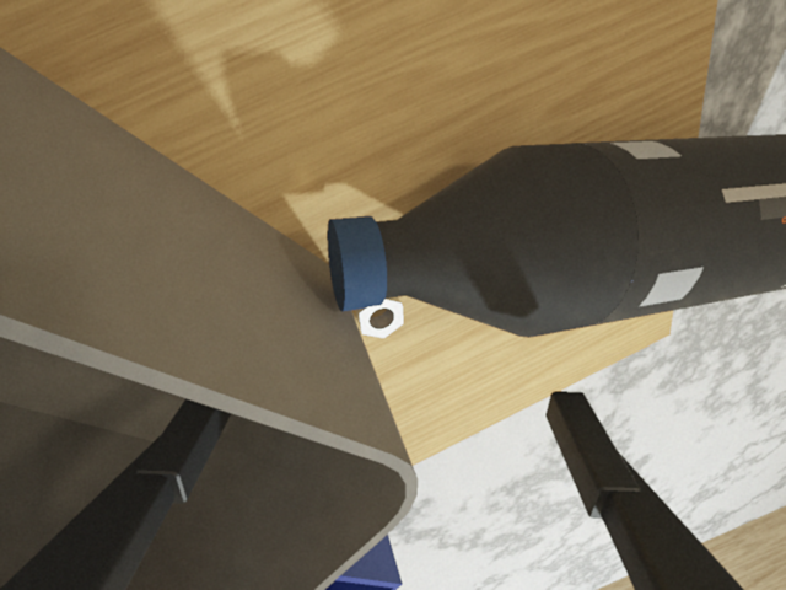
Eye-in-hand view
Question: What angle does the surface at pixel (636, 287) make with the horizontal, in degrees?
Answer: 3°.

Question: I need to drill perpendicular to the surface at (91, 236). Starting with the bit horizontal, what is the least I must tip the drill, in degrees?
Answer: 0°.

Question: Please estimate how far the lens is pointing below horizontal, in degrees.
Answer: 53°.

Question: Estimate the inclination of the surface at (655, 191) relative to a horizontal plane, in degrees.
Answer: 48°.

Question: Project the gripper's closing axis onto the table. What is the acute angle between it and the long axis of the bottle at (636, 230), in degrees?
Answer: 0°.

